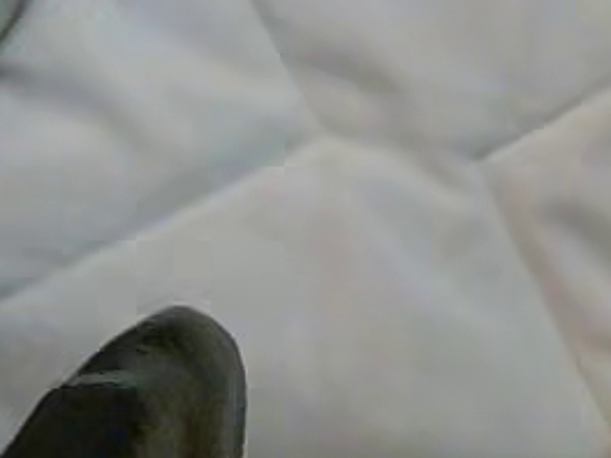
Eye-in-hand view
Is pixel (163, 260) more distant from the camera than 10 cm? Yes.
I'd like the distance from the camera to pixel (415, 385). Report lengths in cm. 19.5 cm.
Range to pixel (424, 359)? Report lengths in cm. 19.6 cm.
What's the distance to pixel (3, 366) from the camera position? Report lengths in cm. 18.9 cm.
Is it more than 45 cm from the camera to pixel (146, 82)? No.
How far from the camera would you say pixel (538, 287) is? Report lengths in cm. 20.2 cm.
